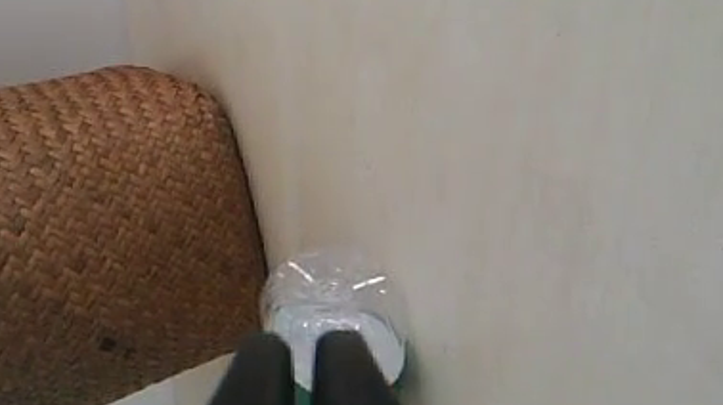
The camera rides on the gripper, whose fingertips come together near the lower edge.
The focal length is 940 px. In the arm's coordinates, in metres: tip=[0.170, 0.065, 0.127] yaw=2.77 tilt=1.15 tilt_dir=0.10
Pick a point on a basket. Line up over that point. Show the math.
Basket: pixel (18, 266)
Spot straight below the gripper: right of the picture
Offset right in the picture ≈ -0.276 m
Offset up in the picture ≈ -0.286 m
Picture right, in the arm's axes = (cos(yaw), sin(yaw)) = (cos(2.77), sin(2.77)) = (-0.932, 0.363)
Picture up, in the arm's axes = (-sin(yaw), cos(yaw)) = (-0.363, -0.932)
Move = offset right × picture right + offset up × picture up = -0.276 × (-0.932, 0.363) + (-0.286) × (-0.363, -0.932) = (0.361, 0.166) m
Target = tip + move = (0.170, 0.065) + (0.361, 0.166) = (0.531, 0.231) m
Length of the move = √(0.361² + 0.166²) = 0.397 m
Lined up to begin with (within 0.02 m)? 0.397 ≥ 0.02, so no
